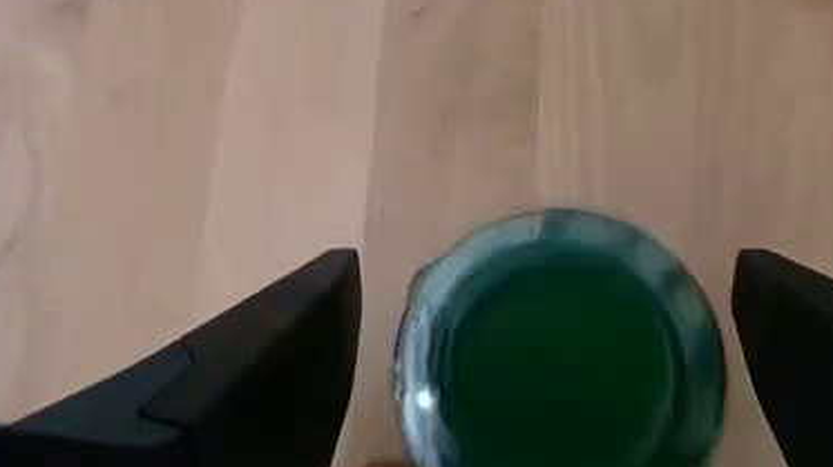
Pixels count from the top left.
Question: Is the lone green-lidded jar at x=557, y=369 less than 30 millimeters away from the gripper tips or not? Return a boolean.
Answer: True

